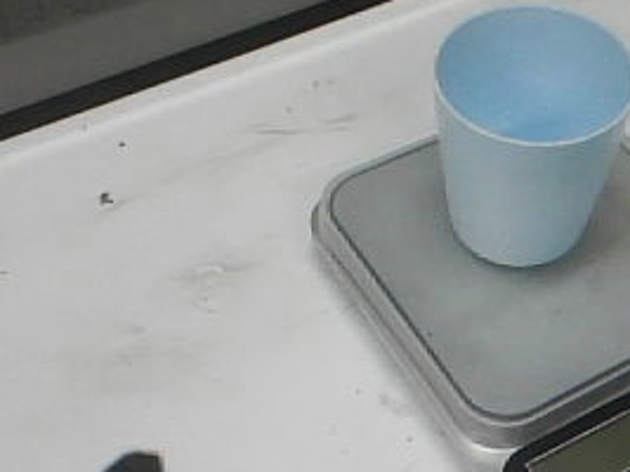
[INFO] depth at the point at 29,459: 0.463m
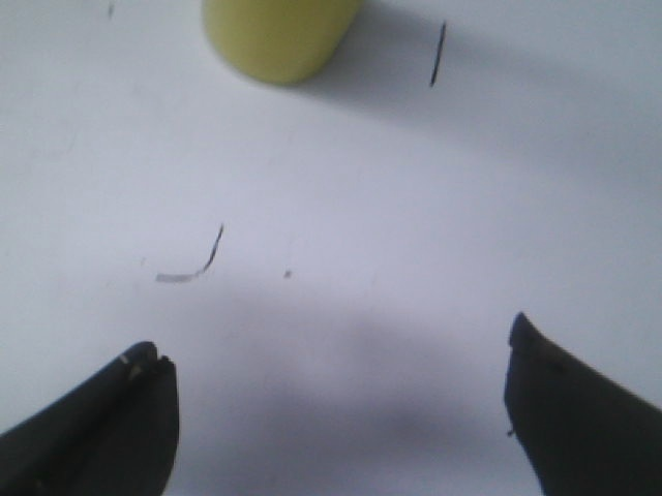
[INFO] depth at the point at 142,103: 0.227m
